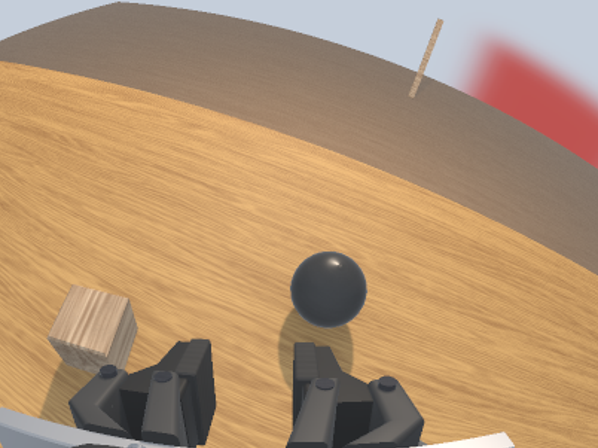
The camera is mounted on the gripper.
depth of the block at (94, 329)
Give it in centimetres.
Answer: Approx. 13.7 centimetres
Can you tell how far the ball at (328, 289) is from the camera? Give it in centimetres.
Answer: Approx. 17.6 centimetres
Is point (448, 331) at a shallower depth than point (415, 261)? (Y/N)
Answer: Y
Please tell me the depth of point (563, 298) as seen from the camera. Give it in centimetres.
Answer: Approx. 27.0 centimetres
